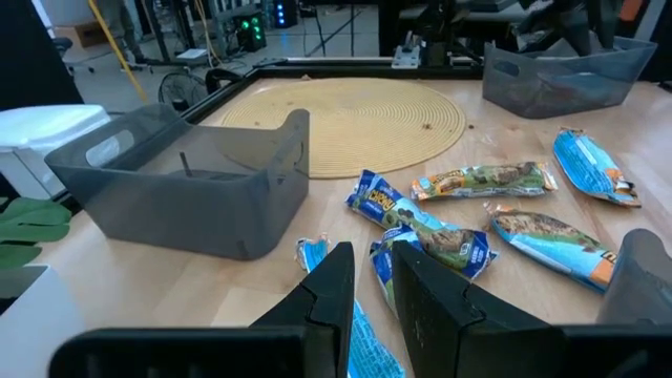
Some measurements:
**Question:** Estimate the true distance between the surface at column 46, row 311 and the surface at column 369, row 225. [centimetres] Answer in JSON.
**Answer:** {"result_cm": 22.5}

**Question:** how far apart the surface at column 81, row 203 and the surface at column 233, row 188
[centimetres] Answer in JSON.
**Answer:** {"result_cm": 15.8}

**Question:** Please report the distance between the lens and the surface at column 46, row 311. [centimetres] Answer in JSON.
**Answer:** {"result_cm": 18.3}

**Question:** What's the distance from my viewpoint to the surface at column 394, row 361? [centimetres] Answer in JSON.
**Answer:** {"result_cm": 18.6}

**Question:** Checking: how far is the surface at column 233, row 188 from my camera right now? [centimetres] Answer in JSON.
**Answer:** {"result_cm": 22.9}

**Question:** Which is closer to where the photo was taken from, the surface at column 81, row 203 or the surface at column 487, row 254? Answer in JSON.
**Answer:** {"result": "surface at column 487, row 254"}

**Question:** The surface at column 369, row 225 vs the surface at column 226, row 159: is the first one farther from the camera? Answer in JSON.
**Answer:** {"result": false}

**Question:** Please compute the straight-line distance between the surface at column 487, row 254 and the surface at column 226, row 159. [centimetres] Answer in JSON.
**Answer:** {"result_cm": 28.4}

